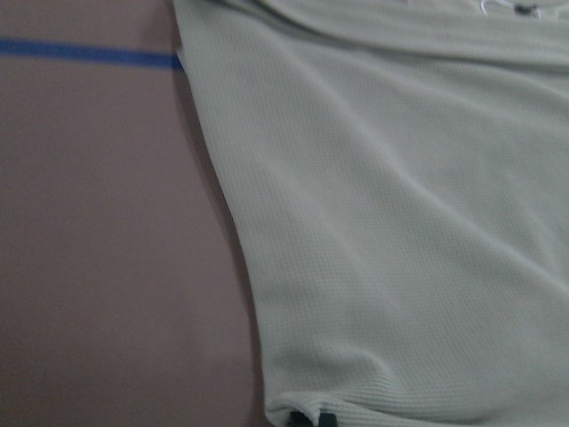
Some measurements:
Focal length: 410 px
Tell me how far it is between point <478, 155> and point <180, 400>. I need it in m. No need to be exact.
about 0.22 meters

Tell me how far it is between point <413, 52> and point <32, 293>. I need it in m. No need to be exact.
about 0.26 meters

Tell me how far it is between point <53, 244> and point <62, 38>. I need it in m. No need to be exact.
about 0.11 meters

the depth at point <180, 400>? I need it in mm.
about 173 millimeters

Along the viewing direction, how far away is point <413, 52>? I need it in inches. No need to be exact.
about 11 inches

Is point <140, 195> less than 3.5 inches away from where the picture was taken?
no

